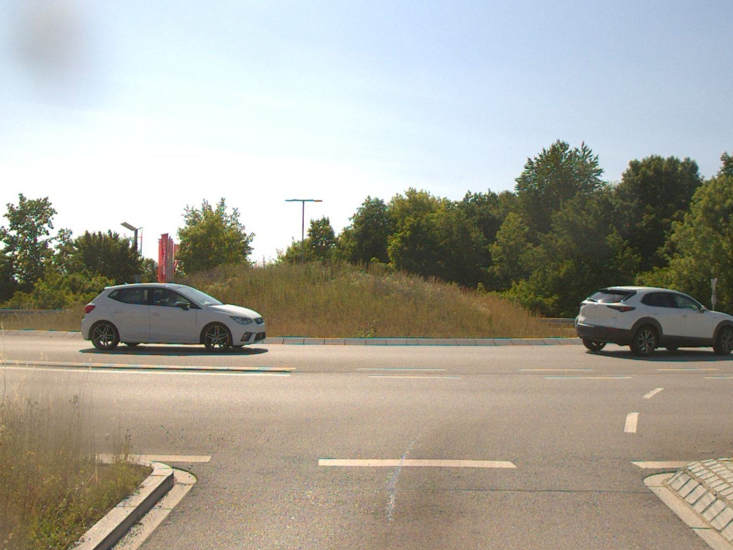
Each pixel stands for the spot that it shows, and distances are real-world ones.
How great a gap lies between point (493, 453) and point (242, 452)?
2.19 metres

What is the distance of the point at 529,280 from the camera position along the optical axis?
61.3 meters

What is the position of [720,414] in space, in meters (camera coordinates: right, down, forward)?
(4.16, 1.56, 10.00)

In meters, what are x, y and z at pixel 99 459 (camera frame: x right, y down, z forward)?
(-2.00, 1.31, 6.31)

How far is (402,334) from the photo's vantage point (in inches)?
994

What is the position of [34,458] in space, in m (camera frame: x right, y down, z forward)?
(-1.98, 1.04, 5.01)

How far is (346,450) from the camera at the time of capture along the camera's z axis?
7.40m

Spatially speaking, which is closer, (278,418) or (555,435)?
(555,435)

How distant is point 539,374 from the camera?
14208 millimetres

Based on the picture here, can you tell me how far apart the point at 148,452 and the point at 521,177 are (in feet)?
245

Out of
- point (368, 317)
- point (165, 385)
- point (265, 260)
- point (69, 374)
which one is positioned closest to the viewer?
point (165, 385)

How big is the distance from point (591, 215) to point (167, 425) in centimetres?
5285

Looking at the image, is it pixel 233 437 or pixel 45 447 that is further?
pixel 233 437

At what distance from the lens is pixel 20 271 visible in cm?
6377

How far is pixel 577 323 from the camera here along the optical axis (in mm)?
19761

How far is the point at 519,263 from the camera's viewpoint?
6318 centimetres

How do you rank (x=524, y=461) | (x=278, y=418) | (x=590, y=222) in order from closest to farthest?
(x=524, y=461), (x=278, y=418), (x=590, y=222)

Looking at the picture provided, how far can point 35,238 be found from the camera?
212 ft

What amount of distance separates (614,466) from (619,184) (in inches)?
2715

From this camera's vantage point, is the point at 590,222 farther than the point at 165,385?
Yes

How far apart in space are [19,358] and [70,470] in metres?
12.2

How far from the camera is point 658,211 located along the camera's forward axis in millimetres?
68610

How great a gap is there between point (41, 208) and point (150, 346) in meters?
49.5
